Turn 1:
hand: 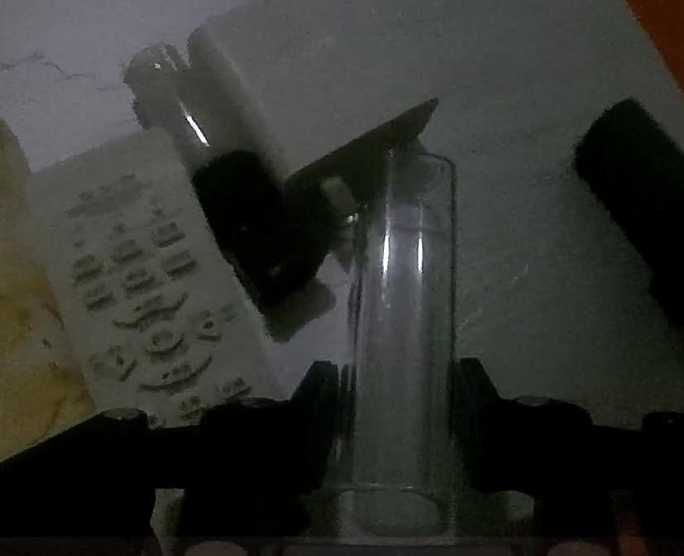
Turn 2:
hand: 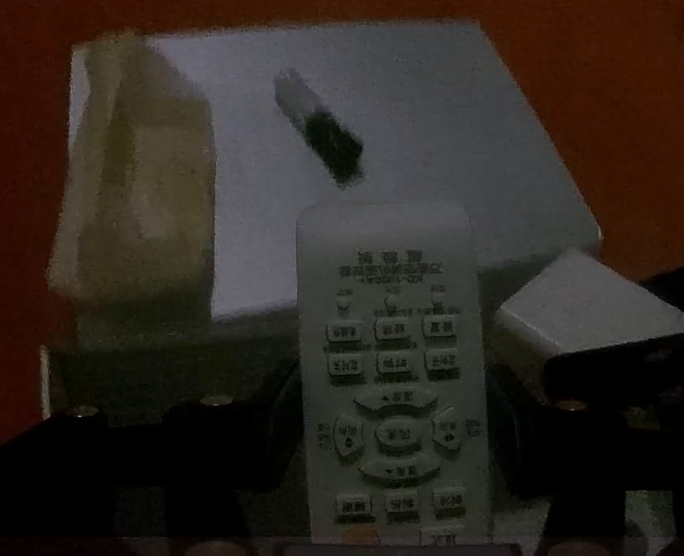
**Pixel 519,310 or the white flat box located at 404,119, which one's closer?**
Pixel 519,310.

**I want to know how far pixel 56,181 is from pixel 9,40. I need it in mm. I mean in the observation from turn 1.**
~73 mm.

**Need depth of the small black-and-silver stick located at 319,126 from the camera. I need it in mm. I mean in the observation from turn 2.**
~396 mm.

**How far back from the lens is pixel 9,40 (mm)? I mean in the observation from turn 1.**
~181 mm.

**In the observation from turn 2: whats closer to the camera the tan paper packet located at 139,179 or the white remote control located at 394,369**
The white remote control.

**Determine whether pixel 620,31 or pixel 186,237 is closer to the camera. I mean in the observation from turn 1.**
Pixel 186,237.

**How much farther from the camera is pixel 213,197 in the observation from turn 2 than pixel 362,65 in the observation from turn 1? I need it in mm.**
176 mm.

